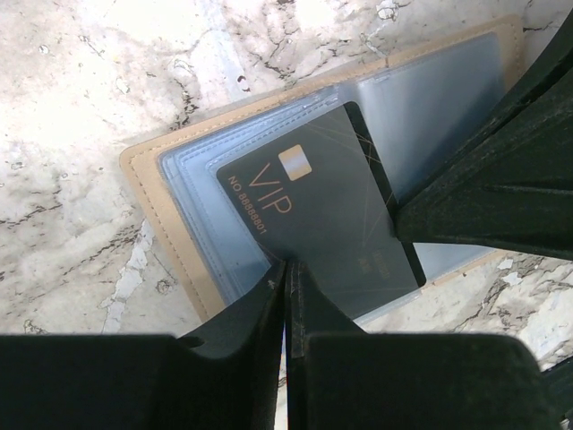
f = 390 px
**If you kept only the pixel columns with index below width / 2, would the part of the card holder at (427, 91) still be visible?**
no

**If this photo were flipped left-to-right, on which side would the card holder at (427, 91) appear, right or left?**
left

